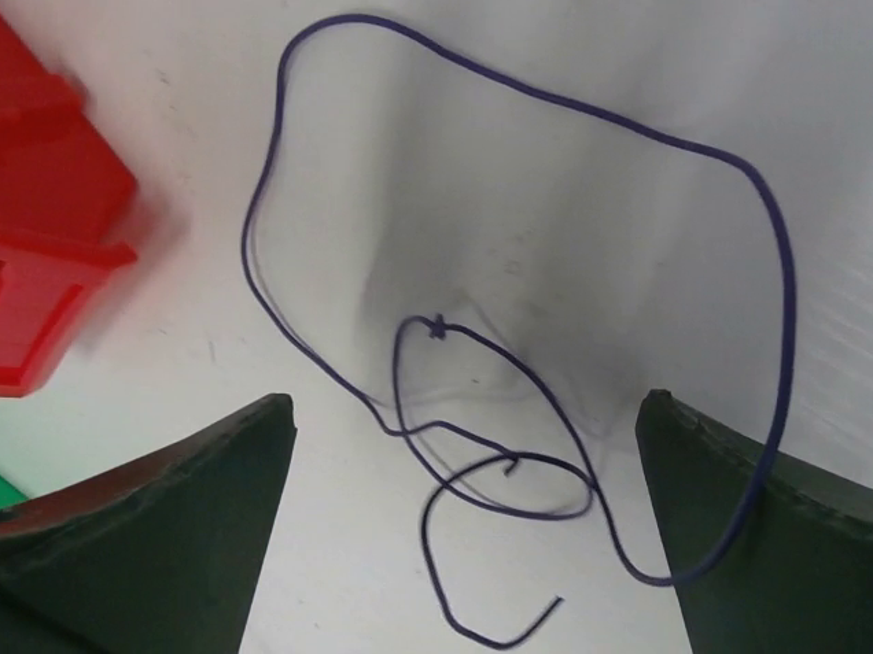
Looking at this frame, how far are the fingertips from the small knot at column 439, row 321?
~30 mm
